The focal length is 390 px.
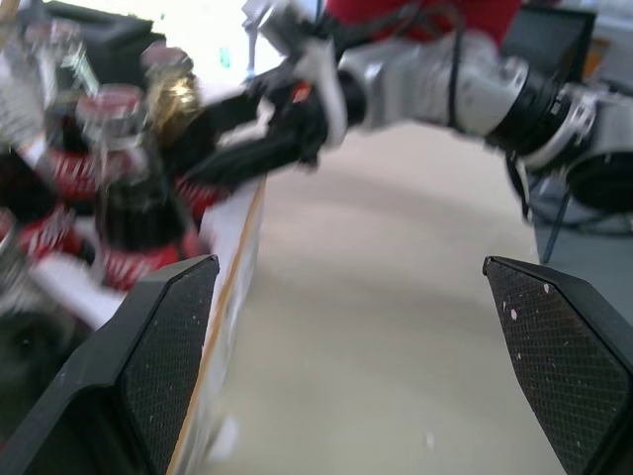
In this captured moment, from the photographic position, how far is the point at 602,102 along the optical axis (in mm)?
296

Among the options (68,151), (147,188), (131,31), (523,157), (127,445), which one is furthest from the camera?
(131,31)

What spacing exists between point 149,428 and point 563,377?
7.3cm

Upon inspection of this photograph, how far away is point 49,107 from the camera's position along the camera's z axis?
0.237 meters

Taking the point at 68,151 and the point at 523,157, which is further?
the point at 523,157

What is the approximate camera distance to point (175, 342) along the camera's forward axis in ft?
0.246

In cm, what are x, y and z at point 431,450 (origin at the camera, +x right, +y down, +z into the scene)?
(7.3, 13.3, 24.5)

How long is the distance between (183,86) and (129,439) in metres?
0.215

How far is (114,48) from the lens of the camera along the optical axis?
1.692 ft

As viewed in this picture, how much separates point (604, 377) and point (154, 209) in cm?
18.6

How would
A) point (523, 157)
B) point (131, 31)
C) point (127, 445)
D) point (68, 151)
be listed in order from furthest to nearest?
point (131, 31), point (523, 157), point (68, 151), point (127, 445)

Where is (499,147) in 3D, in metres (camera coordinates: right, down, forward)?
(0.150, -0.074, 0.317)

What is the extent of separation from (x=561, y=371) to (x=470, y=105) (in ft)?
0.848

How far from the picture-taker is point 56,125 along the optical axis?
240 millimetres

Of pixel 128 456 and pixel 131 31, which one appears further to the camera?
pixel 131 31

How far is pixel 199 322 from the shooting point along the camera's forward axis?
89mm

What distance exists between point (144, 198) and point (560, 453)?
0.183 metres

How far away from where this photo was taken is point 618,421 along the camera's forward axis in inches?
2.37

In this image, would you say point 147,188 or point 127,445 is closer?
point 127,445

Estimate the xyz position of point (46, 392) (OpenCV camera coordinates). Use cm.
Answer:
(-3.9, 2.2, 5.6)

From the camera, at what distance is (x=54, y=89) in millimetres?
233

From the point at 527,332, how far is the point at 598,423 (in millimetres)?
23

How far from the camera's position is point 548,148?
0.980ft
